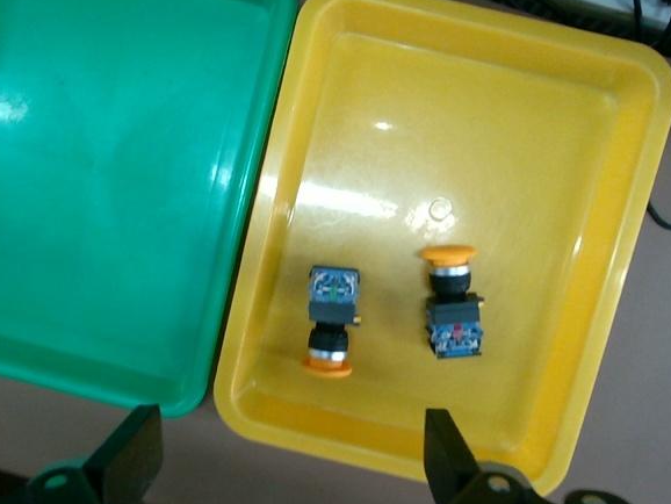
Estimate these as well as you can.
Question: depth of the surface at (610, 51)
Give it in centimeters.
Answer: It's roughly 30.4 centimeters from the lens.

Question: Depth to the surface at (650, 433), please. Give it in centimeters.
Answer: Estimated at 35.4 centimeters.

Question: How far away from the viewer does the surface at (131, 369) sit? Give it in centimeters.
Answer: Maybe 35.0 centimeters.

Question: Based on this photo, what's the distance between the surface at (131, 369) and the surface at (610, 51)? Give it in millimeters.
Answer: Best guess: 417 millimeters.

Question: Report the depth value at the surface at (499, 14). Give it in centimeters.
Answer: 30.5 centimeters or so.

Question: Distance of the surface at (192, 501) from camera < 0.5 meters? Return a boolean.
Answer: True

